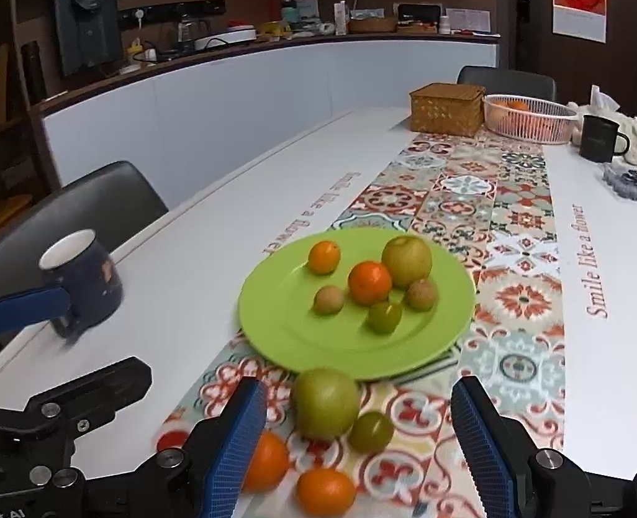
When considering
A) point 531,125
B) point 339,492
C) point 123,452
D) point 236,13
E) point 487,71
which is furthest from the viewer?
point 236,13

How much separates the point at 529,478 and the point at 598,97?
1.037 metres

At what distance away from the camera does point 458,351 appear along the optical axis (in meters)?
0.295

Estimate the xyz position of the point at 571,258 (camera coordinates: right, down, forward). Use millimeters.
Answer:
(298, -4, 383)

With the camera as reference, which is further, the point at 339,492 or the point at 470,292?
the point at 470,292

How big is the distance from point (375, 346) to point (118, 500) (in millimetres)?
260

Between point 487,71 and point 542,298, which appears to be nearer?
point 542,298

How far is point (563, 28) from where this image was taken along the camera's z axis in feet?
5.119

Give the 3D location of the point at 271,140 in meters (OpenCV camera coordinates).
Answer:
(-0.214, -0.518, 1.613)

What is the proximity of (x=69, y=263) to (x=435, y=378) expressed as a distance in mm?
367

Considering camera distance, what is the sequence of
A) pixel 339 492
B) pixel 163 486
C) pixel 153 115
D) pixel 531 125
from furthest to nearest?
pixel 153 115 > pixel 531 125 > pixel 339 492 > pixel 163 486

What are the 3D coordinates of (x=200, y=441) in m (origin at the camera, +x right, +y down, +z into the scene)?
(-0.030, 0.045, 0.085)

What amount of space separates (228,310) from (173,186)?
965mm

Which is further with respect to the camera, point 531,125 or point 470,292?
point 531,125

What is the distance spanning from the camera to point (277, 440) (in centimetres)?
21.8

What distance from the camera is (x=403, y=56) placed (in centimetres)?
173.0

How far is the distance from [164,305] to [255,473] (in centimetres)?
25.0

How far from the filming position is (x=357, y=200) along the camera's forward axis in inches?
21.98

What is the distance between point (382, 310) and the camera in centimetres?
30.9

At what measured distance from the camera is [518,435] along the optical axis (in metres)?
0.079

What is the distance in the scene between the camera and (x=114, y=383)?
0.121 metres

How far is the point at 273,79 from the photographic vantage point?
1.532 m

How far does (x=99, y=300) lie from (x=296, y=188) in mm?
360
